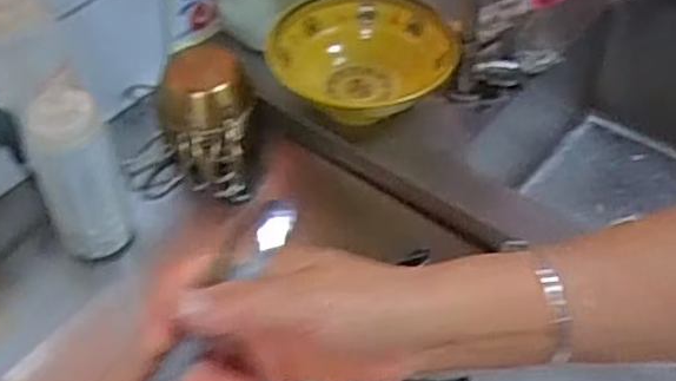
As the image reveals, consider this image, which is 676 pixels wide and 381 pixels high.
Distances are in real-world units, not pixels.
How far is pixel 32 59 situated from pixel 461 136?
0.422m

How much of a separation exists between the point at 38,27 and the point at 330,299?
1.586 ft

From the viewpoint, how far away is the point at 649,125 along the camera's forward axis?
3.352 ft

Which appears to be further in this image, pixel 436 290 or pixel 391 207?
pixel 391 207

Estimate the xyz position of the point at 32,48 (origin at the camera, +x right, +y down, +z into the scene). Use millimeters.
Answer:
(-274, -127, 702)

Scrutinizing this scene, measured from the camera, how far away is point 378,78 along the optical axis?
2.762 feet

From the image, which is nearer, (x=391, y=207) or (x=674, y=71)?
(x=391, y=207)

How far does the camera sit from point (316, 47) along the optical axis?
0.853m

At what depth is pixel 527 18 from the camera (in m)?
0.821

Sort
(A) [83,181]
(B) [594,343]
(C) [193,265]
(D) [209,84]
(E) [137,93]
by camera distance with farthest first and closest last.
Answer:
(E) [137,93]
(D) [209,84]
(A) [83,181]
(B) [594,343]
(C) [193,265]

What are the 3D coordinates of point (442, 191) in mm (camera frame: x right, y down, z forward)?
(99, 1, 769)

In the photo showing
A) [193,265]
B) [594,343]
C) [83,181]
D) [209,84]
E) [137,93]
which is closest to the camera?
[193,265]

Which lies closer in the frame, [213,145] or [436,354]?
[436,354]

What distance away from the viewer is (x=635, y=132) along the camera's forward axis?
105.4 cm

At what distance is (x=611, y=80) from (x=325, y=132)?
0.404 meters

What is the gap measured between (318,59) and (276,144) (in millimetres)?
107

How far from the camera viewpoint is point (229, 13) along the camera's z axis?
88.1cm

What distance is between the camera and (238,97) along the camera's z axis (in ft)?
2.604

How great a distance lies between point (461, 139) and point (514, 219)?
0.122 metres

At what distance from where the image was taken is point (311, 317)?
1.098ft

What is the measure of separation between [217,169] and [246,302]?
474 mm

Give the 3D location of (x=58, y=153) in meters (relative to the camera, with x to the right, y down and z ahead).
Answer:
(-0.238, -0.031, 0.667)

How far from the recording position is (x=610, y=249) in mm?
391
